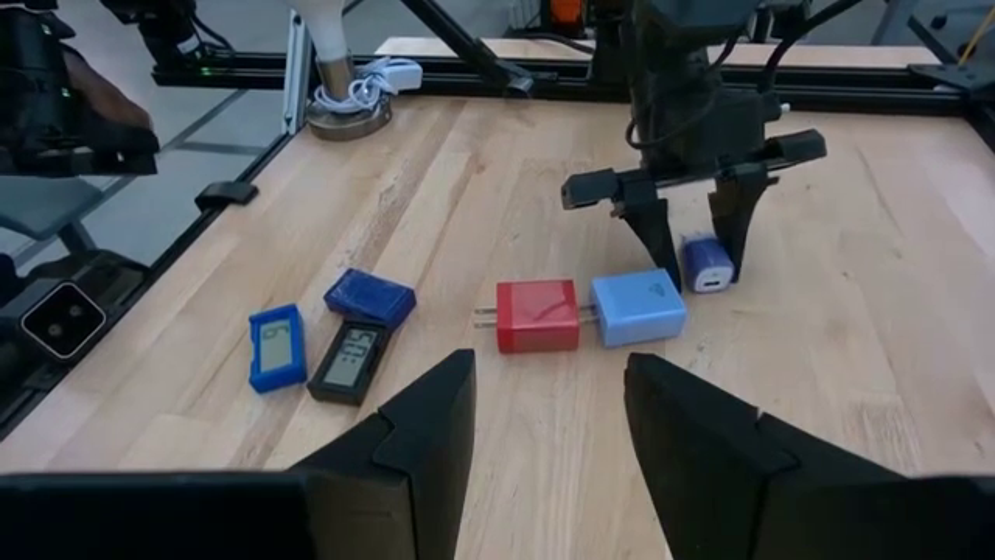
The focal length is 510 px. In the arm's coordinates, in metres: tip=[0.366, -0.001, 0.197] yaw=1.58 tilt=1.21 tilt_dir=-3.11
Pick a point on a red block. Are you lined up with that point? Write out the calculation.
Red block: pixel (537, 304)
Going straight down, the gripper lands: below the image
Gap right in the image ≈ 0.005 m
Gap up in the image ≈ 0.180 m
Image right, in the arm's axes = (cos(yaw), sin(yaw)) = (cos(1.58), sin(1.58)) = (-0.009, 1.000)
Image up, in the arm's axes = (-sin(yaw), cos(yaw)) = (-1.000, -0.009)
Move = gap right * image right + gap up * image up = 0.005 * (-0.009, 1.000) + 0.180 * (-1.000, -0.009) = (-0.180, 0.003) m
Goal = tip + move = (0.366, -0.001) + (-0.180, 0.003) = (0.186, 0.002) m
Distance to move = sqrt((-0.180)^2 + 0.003^2) = 0.180 m
Lined up (within 0.02 m)? 0.180 >= 0.02, so no
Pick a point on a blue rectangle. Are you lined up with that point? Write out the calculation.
Blue rectangle: pixel (288, 374)
Going straight down, the gripper lands: below the image
Gap right in the image ≈ -0.164 m
Gap up in the image ≈ 0.143 m
Image right, in the arm's axes = (cos(yaw), sin(yaw)) = (cos(1.58), sin(1.58)) = (-0.009, 1.000)
Image up, in the arm's axes = (-sin(yaw), cos(yaw)) = (-1.000, -0.009)
Move = gap right * image right + gap up * image up = -0.164 * (-0.009, 1.000) + 0.143 * (-1.000, -0.009) = (-0.142, -0.165) m
Goal = tip + move = (0.366, -0.001) + (-0.142, -0.165) = (0.224, -0.166) m
Distance to move = sqrt((-0.142)^2 + (-0.165)^2) = 0.218 m
Lined up (within 0.02 m)? 0.218 >= 0.02, so no
